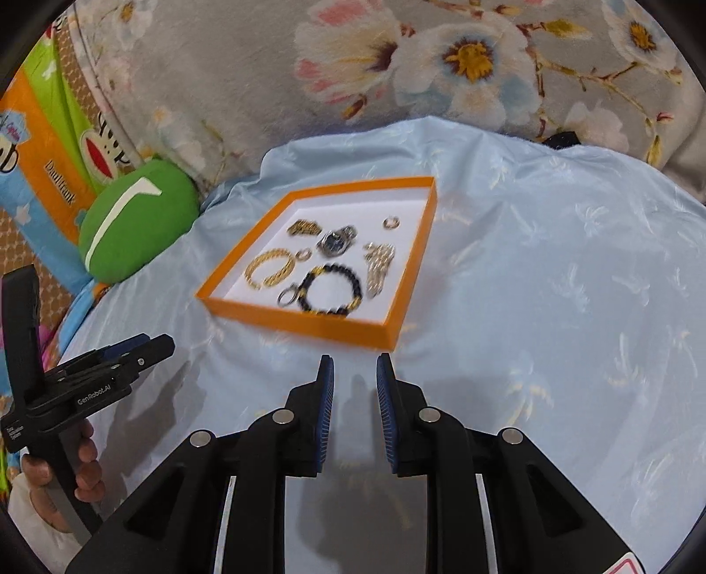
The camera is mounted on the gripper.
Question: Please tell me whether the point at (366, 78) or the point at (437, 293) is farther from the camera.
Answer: Of the two, the point at (366, 78) and the point at (437, 293), the farther is the point at (366, 78).

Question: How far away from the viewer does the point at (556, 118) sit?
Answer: Measured from the camera, the point at (556, 118) is 26.3 cm away.

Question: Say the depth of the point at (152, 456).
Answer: In this image, the depth of the point at (152, 456) is roughly 15.4 cm.

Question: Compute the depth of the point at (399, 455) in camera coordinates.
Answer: The range from the camera to the point at (399, 455) is 6.7 cm.

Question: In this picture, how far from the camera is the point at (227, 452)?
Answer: From the lens, the point at (227, 452) is about 6.6 cm away.

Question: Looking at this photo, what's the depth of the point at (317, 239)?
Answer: The camera's distance to the point at (317, 239) comes out to 30.8 cm.

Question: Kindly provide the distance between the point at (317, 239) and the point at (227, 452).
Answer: The distance of the point at (317, 239) from the point at (227, 452) is about 26.8 cm.

